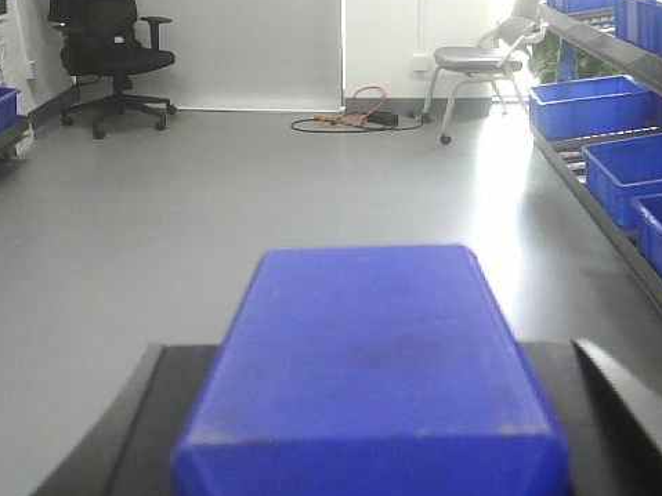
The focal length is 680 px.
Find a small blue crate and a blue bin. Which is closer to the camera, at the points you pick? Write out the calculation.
Small blue crate: at (628, 169), depth ≈ 226.1 cm
Blue bin: at (371, 419), depth ≈ 7.2 cm
Compare the depths: 7.2 < 226.1
Closer: blue bin
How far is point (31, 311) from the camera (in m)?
2.05
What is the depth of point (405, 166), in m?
3.15
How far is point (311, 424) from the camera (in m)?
0.07
